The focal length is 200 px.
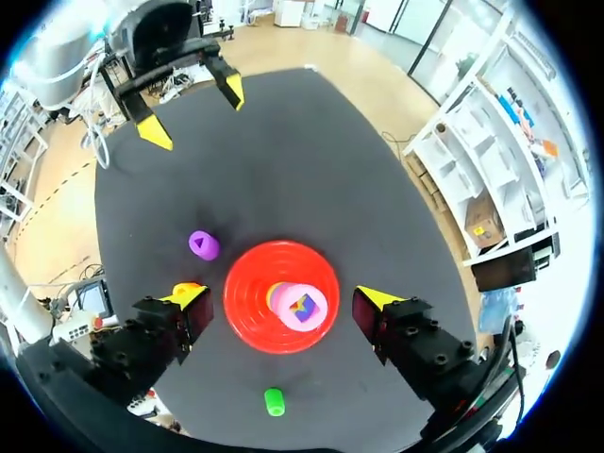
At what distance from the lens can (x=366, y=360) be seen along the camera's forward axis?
26.5 centimetres

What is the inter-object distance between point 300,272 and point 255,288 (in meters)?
0.068

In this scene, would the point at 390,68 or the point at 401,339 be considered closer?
the point at 401,339

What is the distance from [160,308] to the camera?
6.3cm

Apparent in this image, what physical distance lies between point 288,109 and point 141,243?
16.40 inches

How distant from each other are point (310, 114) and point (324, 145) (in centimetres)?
9.8

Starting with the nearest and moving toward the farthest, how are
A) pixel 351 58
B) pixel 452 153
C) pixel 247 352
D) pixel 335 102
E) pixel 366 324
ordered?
pixel 366 324 < pixel 247 352 < pixel 335 102 < pixel 452 153 < pixel 351 58

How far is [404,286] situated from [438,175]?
4.405 feet

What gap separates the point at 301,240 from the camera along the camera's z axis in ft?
1.049

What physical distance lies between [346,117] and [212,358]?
1.873 feet

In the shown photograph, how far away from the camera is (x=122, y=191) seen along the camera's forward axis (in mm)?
297

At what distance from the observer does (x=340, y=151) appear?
0.391m

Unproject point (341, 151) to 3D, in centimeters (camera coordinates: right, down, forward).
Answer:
(10.7, -14.5, 39.2)

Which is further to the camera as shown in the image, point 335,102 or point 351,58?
point 351,58

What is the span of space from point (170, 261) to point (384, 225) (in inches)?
15.16

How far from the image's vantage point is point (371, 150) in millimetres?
408

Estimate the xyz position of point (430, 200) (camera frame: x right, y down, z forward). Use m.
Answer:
(1.110, -0.158, 1.289)

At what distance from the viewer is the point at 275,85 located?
0.442 m

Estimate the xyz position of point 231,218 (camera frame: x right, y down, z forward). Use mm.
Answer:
(-95, -3, 315)

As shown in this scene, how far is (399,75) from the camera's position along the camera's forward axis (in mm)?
2084

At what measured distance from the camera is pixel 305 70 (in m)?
0.492

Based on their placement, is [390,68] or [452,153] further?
[390,68]

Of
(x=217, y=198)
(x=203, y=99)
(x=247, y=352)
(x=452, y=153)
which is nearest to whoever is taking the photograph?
(x=247, y=352)
